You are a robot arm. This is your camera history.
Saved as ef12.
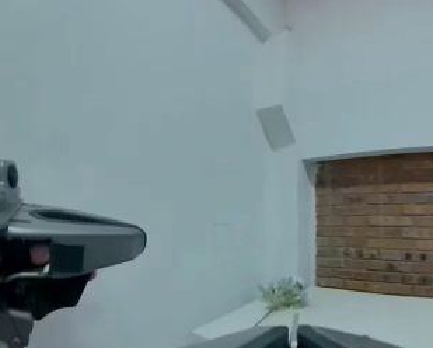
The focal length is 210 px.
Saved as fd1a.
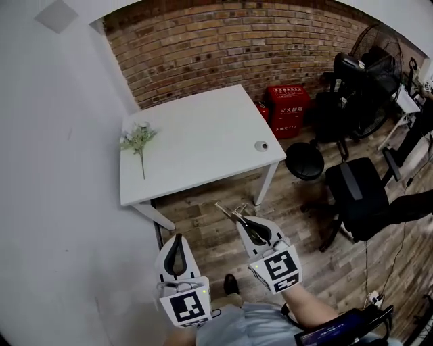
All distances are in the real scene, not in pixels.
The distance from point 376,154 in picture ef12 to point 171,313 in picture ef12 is 43.8 inches.
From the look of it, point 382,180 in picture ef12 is 34.6 inches from the camera.
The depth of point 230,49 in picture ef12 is 40.0 inches.
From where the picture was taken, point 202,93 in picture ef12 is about 33.8 inches away.
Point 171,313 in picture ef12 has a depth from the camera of 23.4 inches.
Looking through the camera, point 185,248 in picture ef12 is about 27.2 inches away.
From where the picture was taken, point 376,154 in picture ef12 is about 33.7 inches away.
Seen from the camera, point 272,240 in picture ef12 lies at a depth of 40.2 inches.
